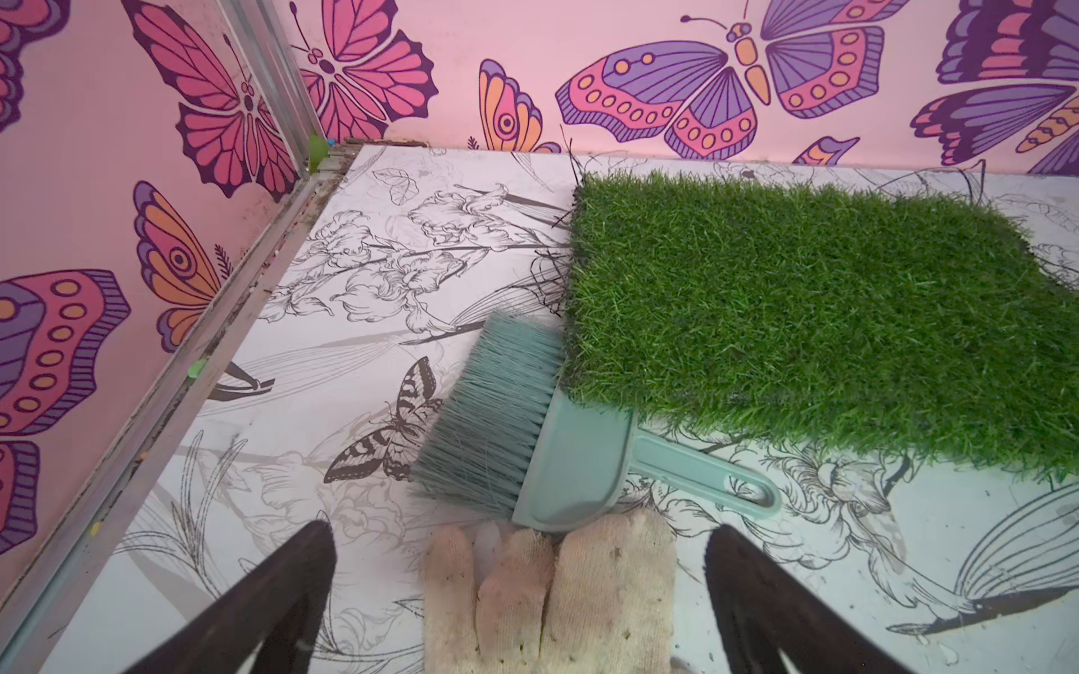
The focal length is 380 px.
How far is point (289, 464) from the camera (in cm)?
22.6
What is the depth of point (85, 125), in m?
0.25
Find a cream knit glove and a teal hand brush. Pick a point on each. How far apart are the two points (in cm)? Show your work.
Cream knit glove: at (604, 630), depth ~ 16.3 cm
Teal hand brush: at (530, 457), depth ~ 21.8 cm
Offset in the image plane ~ 6.1 cm
Depth offset = 21.8 - 16.3 = 5.5 cm
Straight-line distance = sqrt(offset in the image plane**2 + depth offset**2) = sqrt(6.1**2 + 5.5**2) = 8.2 cm
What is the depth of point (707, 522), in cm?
20.4
